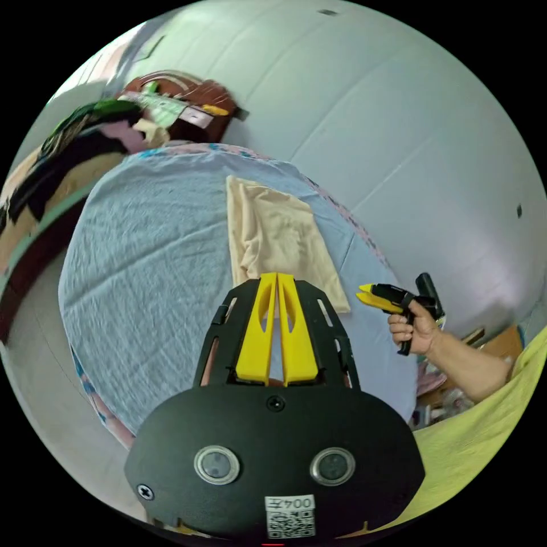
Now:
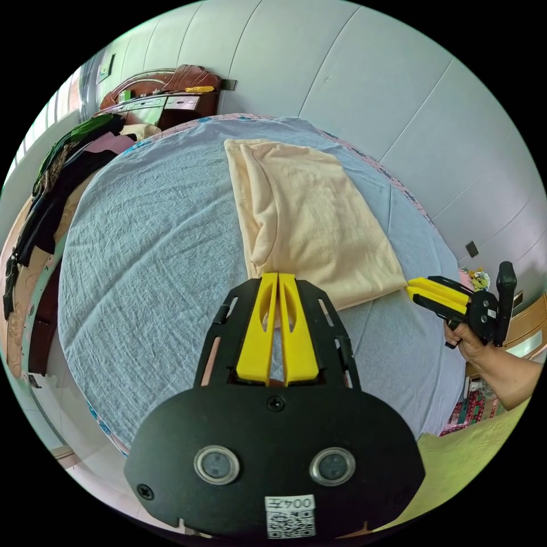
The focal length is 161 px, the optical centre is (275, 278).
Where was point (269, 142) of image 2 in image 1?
[261, 186]
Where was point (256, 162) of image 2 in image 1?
[249, 202]
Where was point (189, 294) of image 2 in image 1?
[188, 286]
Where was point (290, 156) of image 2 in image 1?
[274, 201]
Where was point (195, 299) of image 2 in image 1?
[192, 291]
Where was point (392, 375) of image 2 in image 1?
hidden
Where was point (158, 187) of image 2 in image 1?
[171, 200]
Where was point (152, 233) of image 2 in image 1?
[164, 237]
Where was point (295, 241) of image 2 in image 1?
[268, 264]
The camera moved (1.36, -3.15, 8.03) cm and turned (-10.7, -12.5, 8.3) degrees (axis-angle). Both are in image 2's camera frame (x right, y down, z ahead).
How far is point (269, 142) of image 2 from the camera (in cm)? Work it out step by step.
Same point in image 1: (261, 186)
Lens distortion: too large to triangulate
Estimated depth ≈ 27.8 cm
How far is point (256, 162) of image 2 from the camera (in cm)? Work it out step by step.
Same point in image 1: (249, 202)
Lens distortion: too large to triangulate
Estimated depth ≈ 24.8 cm
